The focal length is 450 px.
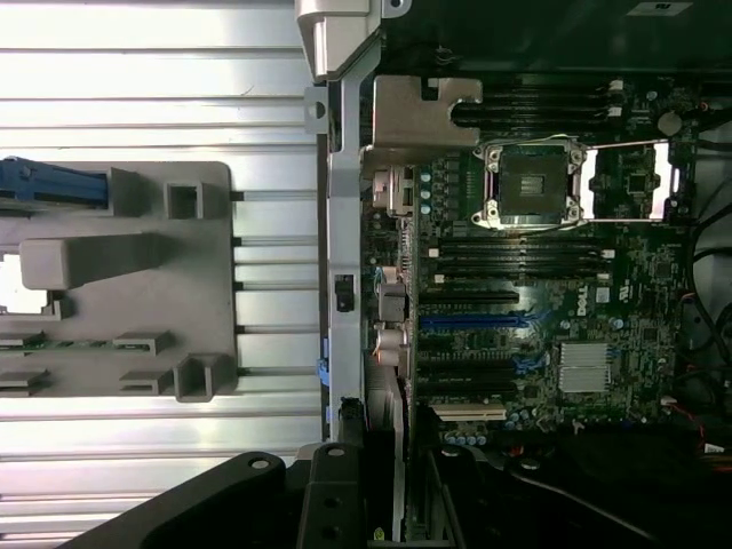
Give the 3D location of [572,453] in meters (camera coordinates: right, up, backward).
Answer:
(0.164, -0.138, -0.354)

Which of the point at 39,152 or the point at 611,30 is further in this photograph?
the point at 39,152

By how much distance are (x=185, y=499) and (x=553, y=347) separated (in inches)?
14.56

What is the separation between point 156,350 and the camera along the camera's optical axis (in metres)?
0.378

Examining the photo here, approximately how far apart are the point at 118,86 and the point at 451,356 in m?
0.368

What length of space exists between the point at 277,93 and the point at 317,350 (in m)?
0.227

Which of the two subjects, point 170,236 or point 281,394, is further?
point 281,394

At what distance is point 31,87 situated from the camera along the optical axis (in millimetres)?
378

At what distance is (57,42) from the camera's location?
14.73 inches

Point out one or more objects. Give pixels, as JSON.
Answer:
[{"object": "gpu", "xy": [389, 424]}]

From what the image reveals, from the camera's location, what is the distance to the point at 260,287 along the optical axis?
40.3 cm

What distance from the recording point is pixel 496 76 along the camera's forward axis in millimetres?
364

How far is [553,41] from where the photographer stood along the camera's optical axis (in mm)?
309

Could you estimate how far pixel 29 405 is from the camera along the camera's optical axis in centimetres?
41.1

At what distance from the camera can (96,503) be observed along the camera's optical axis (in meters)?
0.423

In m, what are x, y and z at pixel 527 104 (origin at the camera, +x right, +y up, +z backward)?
(0.134, 0.144, -0.368)

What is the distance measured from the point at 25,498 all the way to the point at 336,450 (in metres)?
0.473
